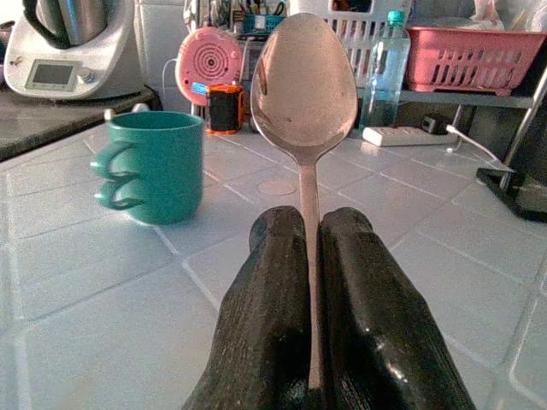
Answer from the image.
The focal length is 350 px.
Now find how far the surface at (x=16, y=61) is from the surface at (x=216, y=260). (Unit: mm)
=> 846
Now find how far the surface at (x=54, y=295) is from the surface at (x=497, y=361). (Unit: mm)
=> 275
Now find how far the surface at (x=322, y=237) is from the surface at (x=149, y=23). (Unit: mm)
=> 1041
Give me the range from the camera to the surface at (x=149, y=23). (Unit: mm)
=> 940
